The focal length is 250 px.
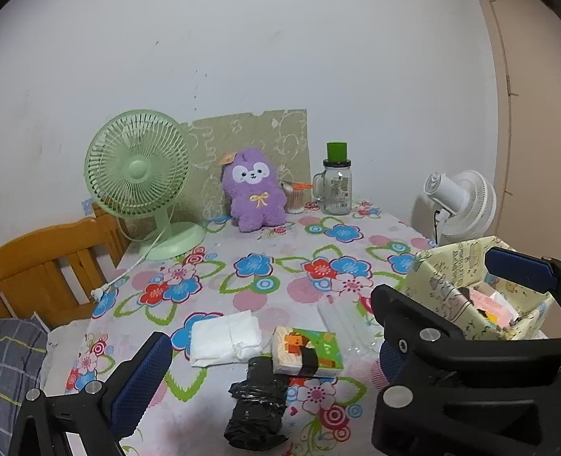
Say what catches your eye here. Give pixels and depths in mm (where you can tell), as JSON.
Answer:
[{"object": "clear packet", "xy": [343, 320]}, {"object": "tissue pack", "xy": [306, 351], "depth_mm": 231}, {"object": "folded white cloth", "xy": [227, 337], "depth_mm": 270}, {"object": "bin", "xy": [443, 276]}, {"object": "table", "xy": [280, 272], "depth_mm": 434}]

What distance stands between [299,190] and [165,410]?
574 mm

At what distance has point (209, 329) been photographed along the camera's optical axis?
0.941 ft

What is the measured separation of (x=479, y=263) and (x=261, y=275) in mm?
371

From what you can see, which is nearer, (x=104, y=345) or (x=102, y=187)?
(x=104, y=345)

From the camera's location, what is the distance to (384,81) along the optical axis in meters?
0.685

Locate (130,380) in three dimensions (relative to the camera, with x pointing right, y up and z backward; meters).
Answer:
(-0.055, -0.053, -0.067)

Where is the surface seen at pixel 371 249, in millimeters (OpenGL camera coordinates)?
(182, -40, -479)

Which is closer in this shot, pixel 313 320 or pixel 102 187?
pixel 313 320

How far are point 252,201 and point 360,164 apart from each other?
40.7cm

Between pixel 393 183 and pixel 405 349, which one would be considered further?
pixel 393 183

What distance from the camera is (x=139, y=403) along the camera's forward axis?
0.218 feet

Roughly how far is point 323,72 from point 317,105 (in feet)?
0.363

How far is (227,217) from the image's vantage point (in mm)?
705

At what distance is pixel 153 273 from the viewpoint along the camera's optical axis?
0.463 metres

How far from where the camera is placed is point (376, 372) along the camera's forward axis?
232mm

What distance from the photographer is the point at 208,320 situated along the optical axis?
306mm

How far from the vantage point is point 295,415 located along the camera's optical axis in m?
0.196
